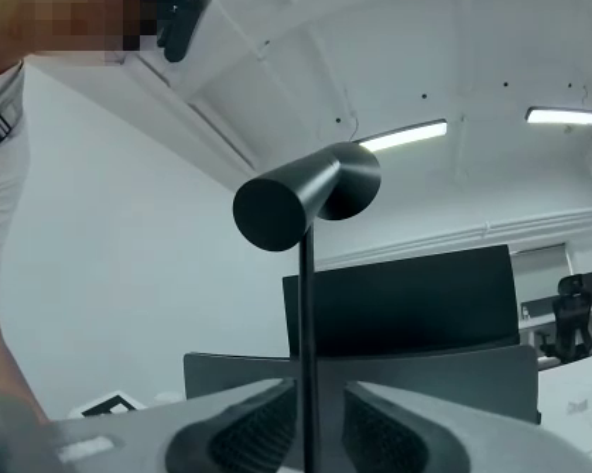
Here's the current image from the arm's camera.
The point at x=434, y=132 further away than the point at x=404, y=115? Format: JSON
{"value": false}
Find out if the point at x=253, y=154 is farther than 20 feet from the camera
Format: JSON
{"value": false}
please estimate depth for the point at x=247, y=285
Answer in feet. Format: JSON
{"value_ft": 7.2}
